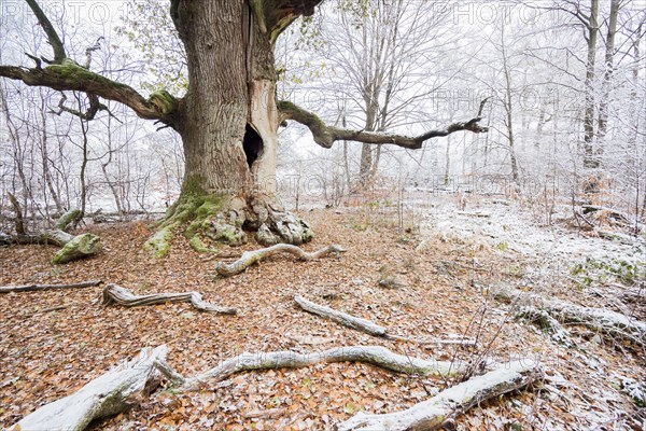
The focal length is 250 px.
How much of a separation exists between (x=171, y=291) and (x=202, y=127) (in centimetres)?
324

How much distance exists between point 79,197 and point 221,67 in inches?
332

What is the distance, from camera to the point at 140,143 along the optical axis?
14.0 m

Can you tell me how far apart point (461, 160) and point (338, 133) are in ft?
66.7

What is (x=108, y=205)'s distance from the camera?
13.9 meters

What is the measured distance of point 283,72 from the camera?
6980 mm

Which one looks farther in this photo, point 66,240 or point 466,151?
point 466,151

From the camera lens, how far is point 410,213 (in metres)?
8.22

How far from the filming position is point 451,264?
480 centimetres

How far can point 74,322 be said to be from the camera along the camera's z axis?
9.23 feet

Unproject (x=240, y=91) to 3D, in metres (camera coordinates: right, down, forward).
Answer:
(-1.64, -2.47, 5.00)

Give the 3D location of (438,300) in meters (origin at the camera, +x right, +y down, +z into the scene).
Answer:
(1.63, 1.19, 3.54)

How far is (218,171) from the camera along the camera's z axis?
196 inches

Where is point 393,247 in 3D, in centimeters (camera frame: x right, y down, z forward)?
(162, 73, 577)

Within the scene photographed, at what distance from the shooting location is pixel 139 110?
15.9 feet

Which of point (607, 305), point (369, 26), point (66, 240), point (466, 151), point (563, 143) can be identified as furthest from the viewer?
point (466, 151)

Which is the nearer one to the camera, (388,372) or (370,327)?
(388,372)

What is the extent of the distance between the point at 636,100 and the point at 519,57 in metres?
10.2

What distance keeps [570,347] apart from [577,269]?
7.08 feet

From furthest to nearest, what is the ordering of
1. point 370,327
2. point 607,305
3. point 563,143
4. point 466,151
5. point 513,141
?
point 466,151, point 513,141, point 563,143, point 607,305, point 370,327

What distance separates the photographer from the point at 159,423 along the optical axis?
5.37 ft

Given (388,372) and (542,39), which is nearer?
(388,372)

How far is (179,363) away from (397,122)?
33.2 ft
